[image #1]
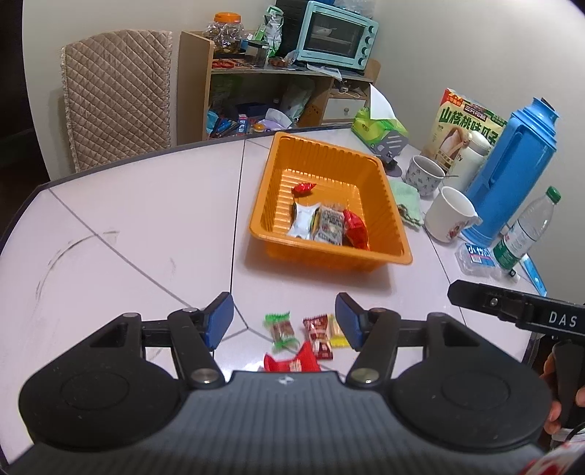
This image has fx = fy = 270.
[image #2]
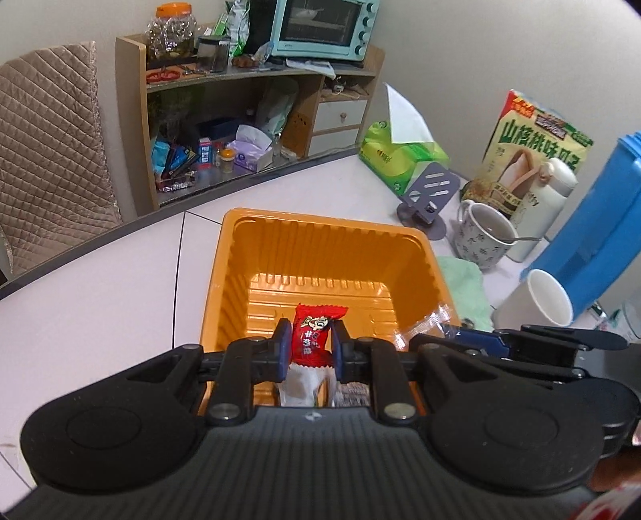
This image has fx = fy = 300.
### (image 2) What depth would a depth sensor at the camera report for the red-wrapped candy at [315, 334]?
approx. 14.8 cm

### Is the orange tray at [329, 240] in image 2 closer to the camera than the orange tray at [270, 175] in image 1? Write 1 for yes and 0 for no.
1

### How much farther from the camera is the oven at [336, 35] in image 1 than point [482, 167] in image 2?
60.3 cm

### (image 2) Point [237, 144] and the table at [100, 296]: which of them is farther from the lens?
point [237, 144]

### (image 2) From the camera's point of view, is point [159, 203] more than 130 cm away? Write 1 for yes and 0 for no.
0

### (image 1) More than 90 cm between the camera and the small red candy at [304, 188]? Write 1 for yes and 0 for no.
0

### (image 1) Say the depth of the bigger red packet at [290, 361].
approx. 25.0 cm

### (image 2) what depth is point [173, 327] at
approx. 25.5 cm

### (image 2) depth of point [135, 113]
approx. 61.9 cm

